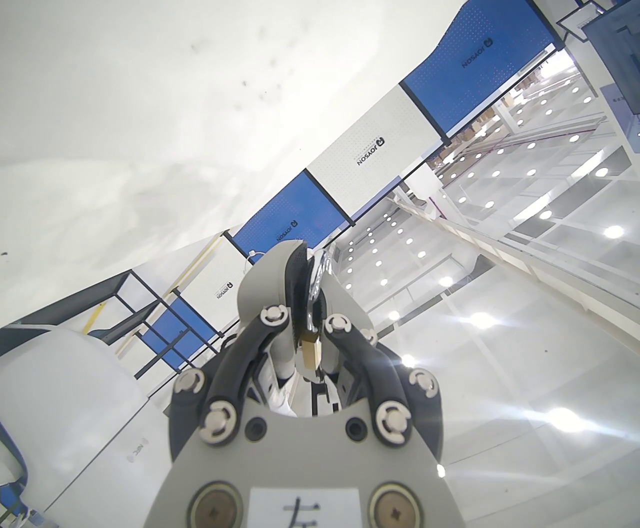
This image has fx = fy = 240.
the surface at (432,218) distance from lens: 9.763 m
distance camera to the surface at (111,161): 0.135 m
distance camera to the surface at (134,217): 0.212 m
less depth (the surface at (455,71) vs the surface at (156,91)): The surface at (156,91)
